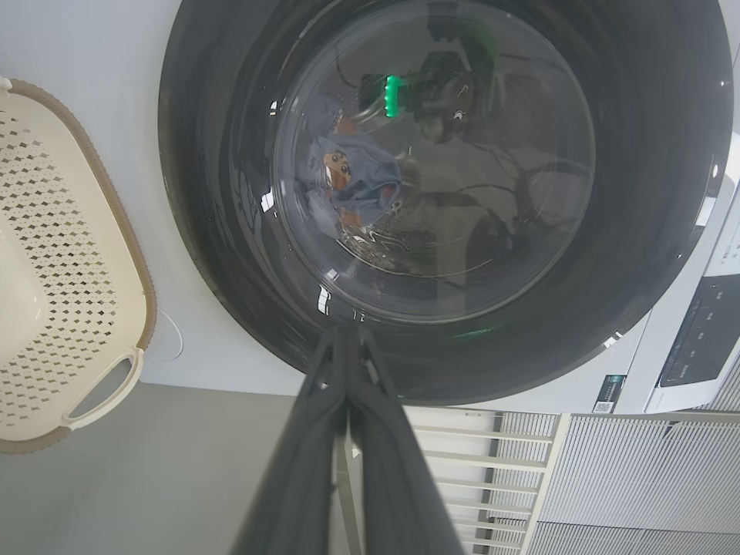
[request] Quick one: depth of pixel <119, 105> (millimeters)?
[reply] 330 mm.
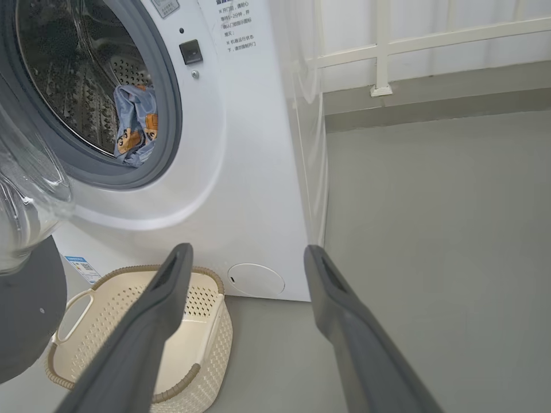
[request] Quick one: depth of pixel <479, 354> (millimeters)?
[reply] 393 mm.
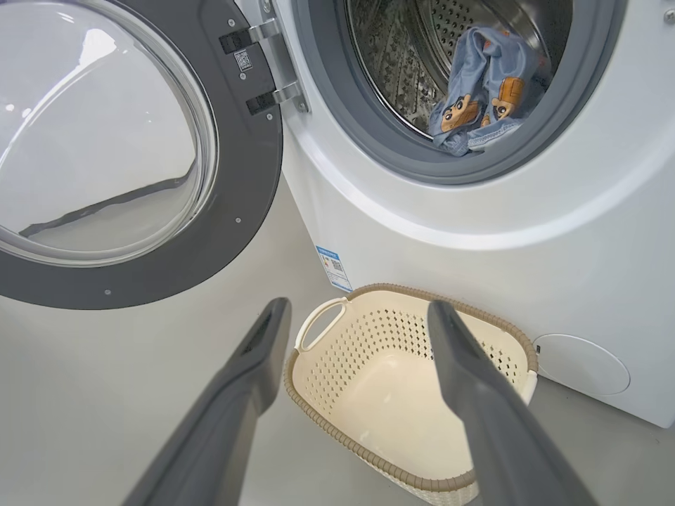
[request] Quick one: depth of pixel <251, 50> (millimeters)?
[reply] 392 mm.
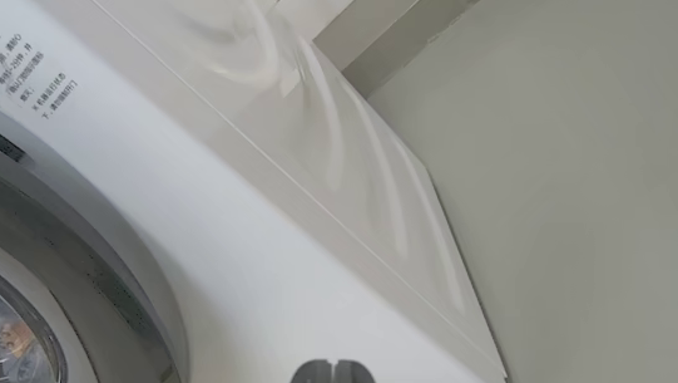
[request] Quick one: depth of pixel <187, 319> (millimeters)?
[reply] 392 mm.
